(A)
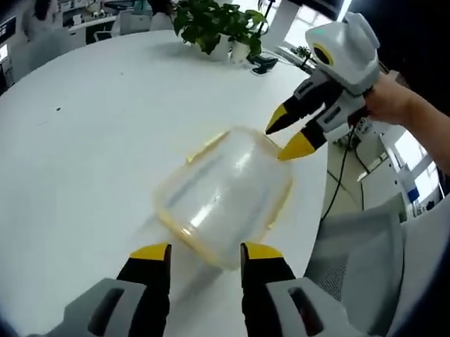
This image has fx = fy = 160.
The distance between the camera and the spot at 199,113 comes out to 33.0 cm.
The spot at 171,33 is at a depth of 73.3 cm.
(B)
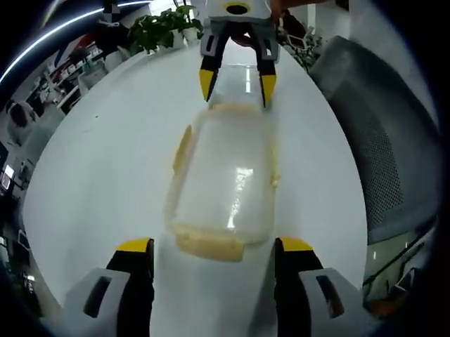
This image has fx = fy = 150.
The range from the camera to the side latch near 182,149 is 19.3 cm.
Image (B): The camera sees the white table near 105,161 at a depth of 20.3 cm.
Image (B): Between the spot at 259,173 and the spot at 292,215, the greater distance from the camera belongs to the spot at 259,173.
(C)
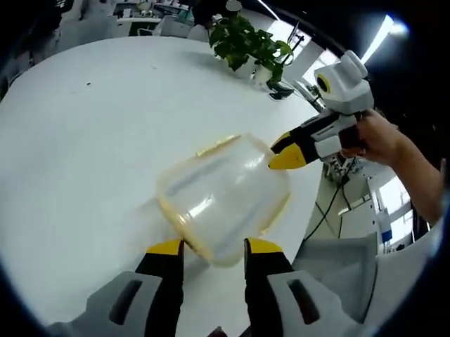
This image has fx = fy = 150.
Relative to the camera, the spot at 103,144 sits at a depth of 17.7 cm.
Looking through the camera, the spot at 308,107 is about 107.9 cm away.
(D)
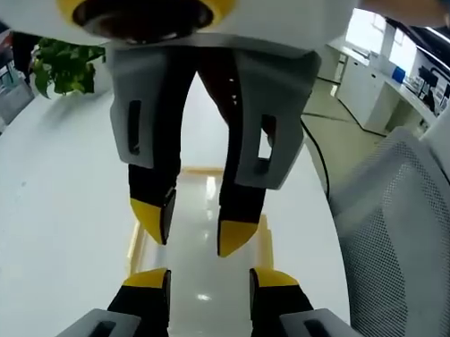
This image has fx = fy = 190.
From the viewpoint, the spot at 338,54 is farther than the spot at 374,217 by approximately 214.7 cm.
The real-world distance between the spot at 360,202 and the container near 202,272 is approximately 24.3 cm.
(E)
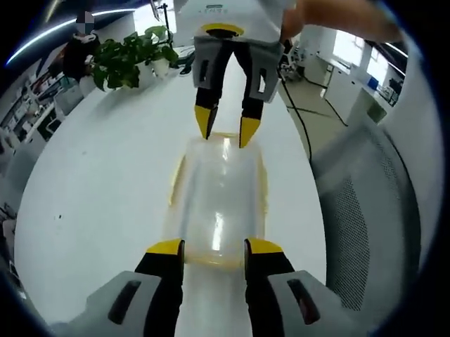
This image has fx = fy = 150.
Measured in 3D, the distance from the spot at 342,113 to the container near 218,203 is 258.0 cm.
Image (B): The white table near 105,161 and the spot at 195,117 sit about 17.6 cm from each other.
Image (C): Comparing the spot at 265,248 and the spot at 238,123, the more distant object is the spot at 238,123.
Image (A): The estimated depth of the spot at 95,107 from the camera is 24.5 cm.
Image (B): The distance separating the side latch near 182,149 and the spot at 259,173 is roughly 10.4 cm.
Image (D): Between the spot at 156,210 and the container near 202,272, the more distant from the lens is the container near 202,272.
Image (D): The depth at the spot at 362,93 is 174.9 cm.
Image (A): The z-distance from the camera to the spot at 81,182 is 16.7 cm.
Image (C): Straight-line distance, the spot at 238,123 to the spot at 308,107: 111.9 cm.
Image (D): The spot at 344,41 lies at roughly 200.7 cm from the camera.
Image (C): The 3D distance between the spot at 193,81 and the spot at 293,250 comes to 50.6 cm.
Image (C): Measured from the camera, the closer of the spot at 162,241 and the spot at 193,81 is the spot at 162,241.
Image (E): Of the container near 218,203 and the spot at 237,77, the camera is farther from the spot at 237,77.
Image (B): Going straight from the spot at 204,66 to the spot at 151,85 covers 25.4 cm.
